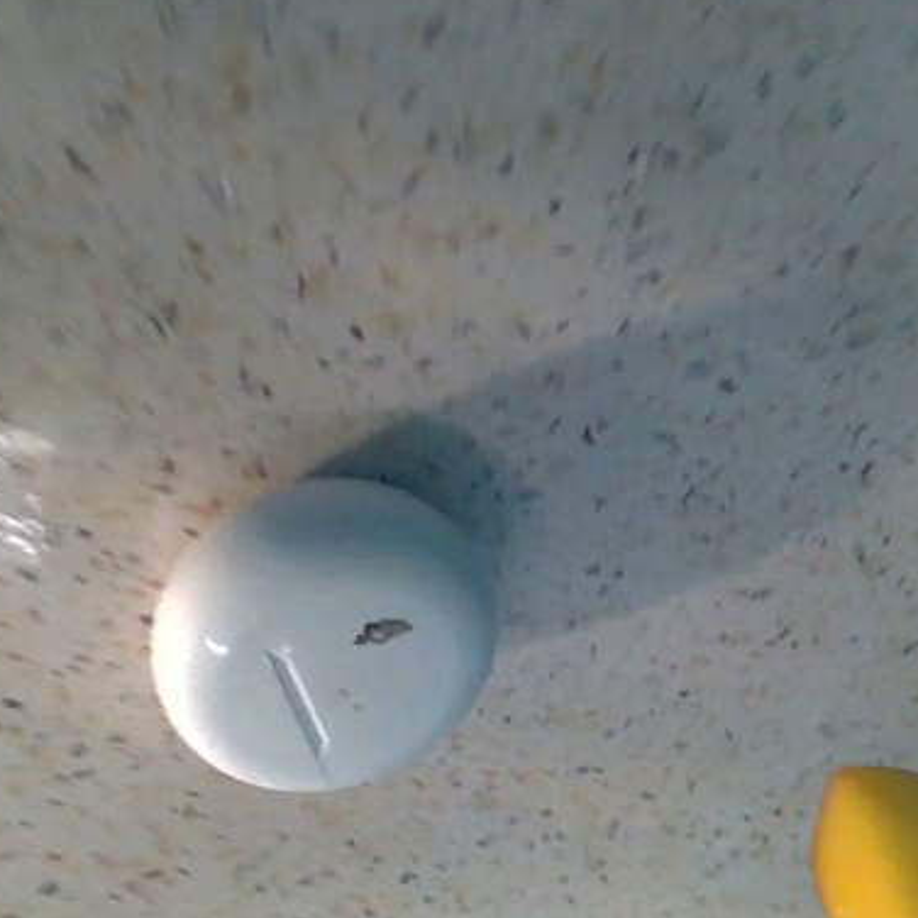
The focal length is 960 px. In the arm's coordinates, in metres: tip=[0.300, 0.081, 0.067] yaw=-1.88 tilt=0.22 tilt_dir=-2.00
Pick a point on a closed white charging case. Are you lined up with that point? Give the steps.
Closed white charging case: at (328, 633)
Going straight down, the gripper lands at: (309, 610)
Offset right in the image ≈ 0.002 m
Offset up in the image ≈ -0.004 m
Image right, in the arm's axes = (cos(yaw), sin(yaw)) = (cos(-1.88), sin(-1.88)) = (-0.304, -0.953)
Image up, in the arm's axes = (-sin(yaw), cos(yaw)) = (0.953, -0.304)
Move = offset right · image right + offset up · image up = 0.002 · (-0.304, -0.953) + (-0.004) · (0.953, -0.304) = (-0.004, -0.001) m
New position = tip + move = (0.300, 0.081) + (-0.004, -0.001) = (0.296, 0.080) m
Distance to move = √((-0.004)² + (-0.001)²) = 0.004 m
Lined up (within 0.02 m)? 0.004 < 0.02, so yes
